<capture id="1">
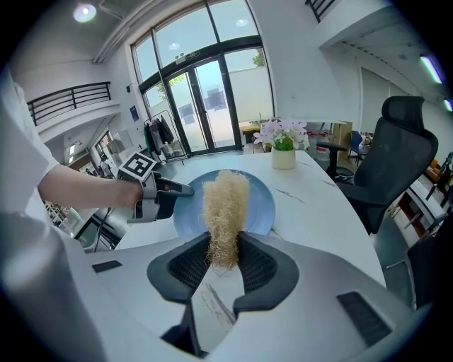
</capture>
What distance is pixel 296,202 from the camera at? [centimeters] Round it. 26 centimeters
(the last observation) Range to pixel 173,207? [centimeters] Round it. 27 centimeters
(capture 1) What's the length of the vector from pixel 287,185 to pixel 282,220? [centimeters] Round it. 14 centimeters
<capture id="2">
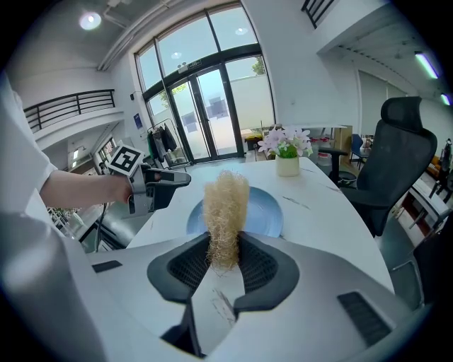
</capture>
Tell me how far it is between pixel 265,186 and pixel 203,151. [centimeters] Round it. 292 centimeters
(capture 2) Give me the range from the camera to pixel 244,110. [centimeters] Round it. 229 centimeters
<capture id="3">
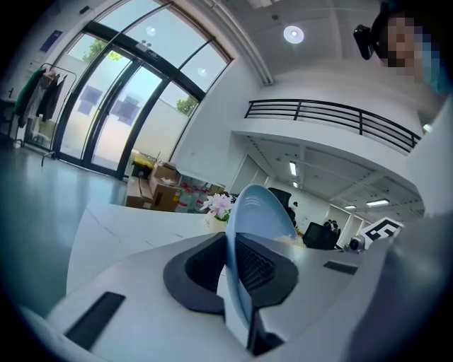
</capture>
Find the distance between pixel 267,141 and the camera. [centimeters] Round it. 322 centimeters
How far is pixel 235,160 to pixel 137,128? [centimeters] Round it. 292 centimeters
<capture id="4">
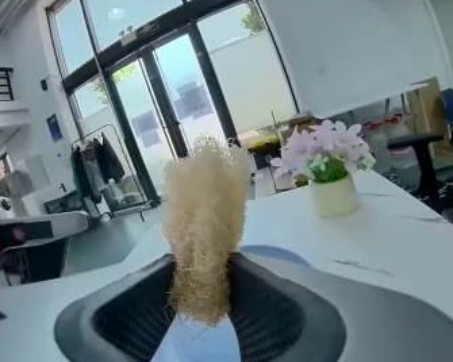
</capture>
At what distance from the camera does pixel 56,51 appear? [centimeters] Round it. 255 centimeters
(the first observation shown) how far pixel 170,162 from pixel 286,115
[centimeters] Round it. 357 centimeters
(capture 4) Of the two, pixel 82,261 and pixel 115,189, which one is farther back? Pixel 115,189
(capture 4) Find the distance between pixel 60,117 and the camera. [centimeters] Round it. 271 centimeters
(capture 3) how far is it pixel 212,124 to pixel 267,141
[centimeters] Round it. 181 centimeters
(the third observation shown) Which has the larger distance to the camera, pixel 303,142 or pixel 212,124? Pixel 212,124
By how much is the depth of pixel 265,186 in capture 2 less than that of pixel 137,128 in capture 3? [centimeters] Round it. 129 centimeters
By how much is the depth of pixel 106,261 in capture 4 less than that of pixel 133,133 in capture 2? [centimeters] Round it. 78 centimeters
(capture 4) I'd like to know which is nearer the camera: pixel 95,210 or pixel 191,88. Pixel 191,88
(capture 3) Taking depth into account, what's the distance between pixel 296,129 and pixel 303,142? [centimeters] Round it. 31 centimeters
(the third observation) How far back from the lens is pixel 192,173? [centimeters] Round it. 266 centimeters
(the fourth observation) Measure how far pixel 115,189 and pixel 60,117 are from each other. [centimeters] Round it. 163 centimeters
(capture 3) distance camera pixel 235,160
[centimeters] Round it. 364 centimeters
